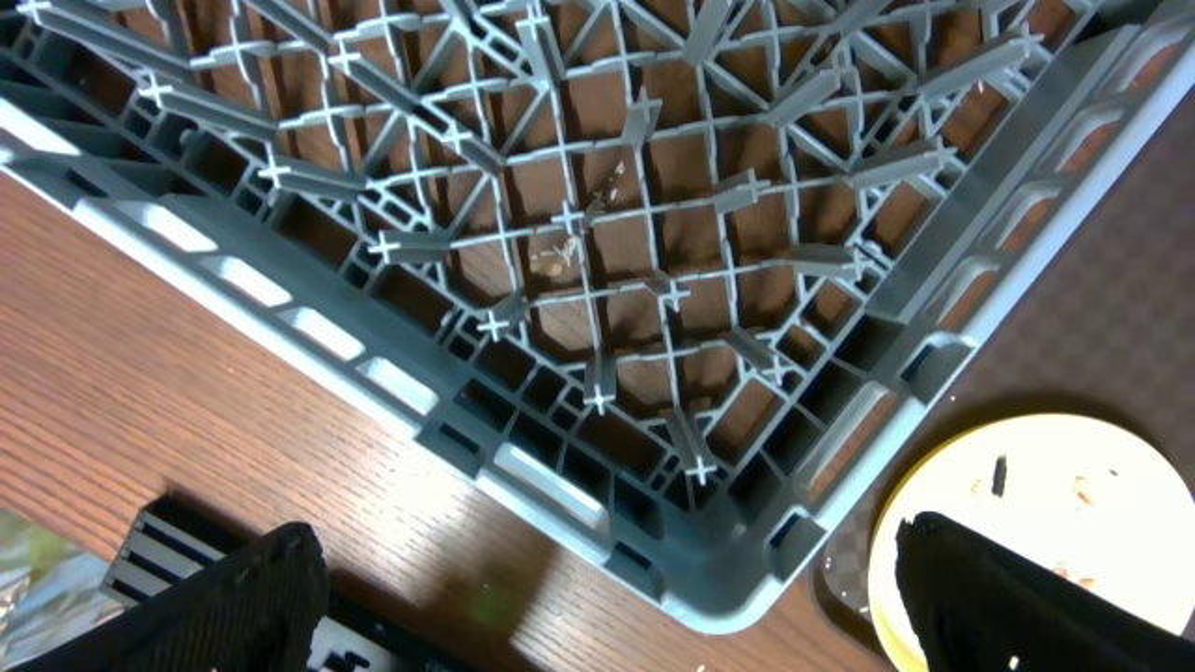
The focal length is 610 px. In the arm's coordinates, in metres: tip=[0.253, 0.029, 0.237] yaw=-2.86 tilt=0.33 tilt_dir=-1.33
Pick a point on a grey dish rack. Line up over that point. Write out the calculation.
Grey dish rack: pixel (702, 523)
Spot straight below the gripper: (594, 342)
Offset right in the image ≈ 0.059 m
Offset up in the image ≈ -0.095 m
Image right, in the arm's axes = (cos(yaw), sin(yaw)) = (cos(-2.86), sin(-2.86)) = (-0.961, -0.278)
Image up, in the arm's axes = (-sin(yaw), cos(yaw)) = (0.278, -0.961)
Move = offset right * image right + offset up * image up = 0.059 * (-0.961, -0.278) + (-0.095) * (0.278, -0.961) = (-0.083, 0.075) m
Target = tip + move = (0.253, 0.029) + (-0.083, 0.075) = (0.170, 0.104) m
Length of the move = sqrt((-0.083)^2 + 0.075^2) = 0.112 m
Lined up to begin with (within 0.02 m)? 0.112 >= 0.02, so no
